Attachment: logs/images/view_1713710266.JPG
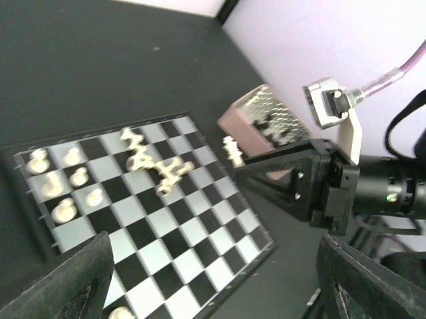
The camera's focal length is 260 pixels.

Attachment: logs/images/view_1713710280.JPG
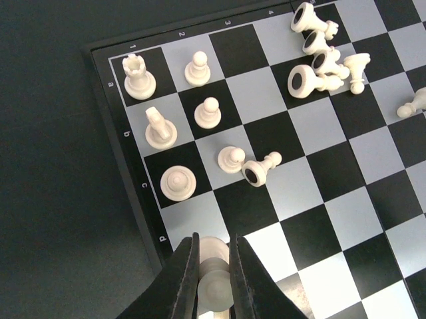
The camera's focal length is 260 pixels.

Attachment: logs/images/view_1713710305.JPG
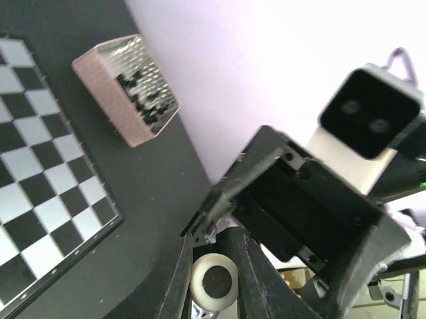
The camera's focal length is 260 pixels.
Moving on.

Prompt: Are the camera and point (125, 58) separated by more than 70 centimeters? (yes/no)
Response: No.

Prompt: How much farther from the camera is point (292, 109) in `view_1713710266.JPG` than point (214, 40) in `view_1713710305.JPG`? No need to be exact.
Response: 11 centimeters.

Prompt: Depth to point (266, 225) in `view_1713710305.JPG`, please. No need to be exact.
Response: ~17 centimeters.

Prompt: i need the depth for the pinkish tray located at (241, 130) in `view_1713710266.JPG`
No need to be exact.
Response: ~50 centimeters.

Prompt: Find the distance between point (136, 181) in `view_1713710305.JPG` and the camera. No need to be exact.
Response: ~45 centimeters.

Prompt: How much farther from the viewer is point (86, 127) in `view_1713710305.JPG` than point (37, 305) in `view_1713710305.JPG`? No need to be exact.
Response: ~13 centimeters.

